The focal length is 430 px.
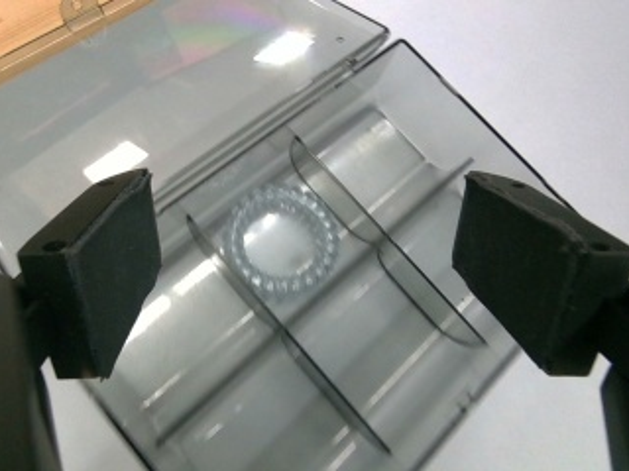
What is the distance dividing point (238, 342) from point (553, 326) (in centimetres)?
12.9

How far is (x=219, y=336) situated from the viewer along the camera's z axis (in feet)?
0.591

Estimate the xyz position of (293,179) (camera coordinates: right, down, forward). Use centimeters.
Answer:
(-1.1, -2.7, 20.9)

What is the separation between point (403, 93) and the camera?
0.235 meters

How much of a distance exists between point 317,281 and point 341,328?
0.93 inches

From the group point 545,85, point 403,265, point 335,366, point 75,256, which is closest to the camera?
point 75,256

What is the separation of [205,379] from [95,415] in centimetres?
4.4

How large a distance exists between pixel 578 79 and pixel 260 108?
0.202 metres

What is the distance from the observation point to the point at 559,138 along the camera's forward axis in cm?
25.6

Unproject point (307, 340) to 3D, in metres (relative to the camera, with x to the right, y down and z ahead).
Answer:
(-0.003, 0.046, 0.188)

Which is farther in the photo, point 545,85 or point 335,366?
point 545,85

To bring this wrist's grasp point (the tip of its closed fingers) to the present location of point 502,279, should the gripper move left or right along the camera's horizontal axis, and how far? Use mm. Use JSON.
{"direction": "right", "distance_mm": 45}

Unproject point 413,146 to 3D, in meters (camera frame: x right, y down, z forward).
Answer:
(0.052, -0.048, 0.232)

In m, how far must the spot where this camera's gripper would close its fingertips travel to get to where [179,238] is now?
0.099

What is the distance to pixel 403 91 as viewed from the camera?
23.4 cm

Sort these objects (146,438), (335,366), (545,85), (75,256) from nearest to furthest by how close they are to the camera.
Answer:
(75,256)
(146,438)
(335,366)
(545,85)

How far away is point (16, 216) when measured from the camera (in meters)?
0.174

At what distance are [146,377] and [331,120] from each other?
0.496 ft

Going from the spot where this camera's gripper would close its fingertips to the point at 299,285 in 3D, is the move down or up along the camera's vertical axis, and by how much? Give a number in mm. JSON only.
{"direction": "down", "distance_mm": 27}

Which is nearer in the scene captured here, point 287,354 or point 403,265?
point 287,354

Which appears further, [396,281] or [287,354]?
[396,281]

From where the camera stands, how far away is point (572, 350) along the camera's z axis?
0.084 m

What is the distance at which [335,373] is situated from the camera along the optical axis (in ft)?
0.614

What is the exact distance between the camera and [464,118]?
24.2 cm

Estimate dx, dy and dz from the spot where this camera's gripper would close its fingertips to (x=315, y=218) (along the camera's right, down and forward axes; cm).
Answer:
(0.3, -0.3, 9.8)

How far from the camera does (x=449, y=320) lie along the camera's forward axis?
20.6cm

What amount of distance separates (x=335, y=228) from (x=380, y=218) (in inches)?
0.96
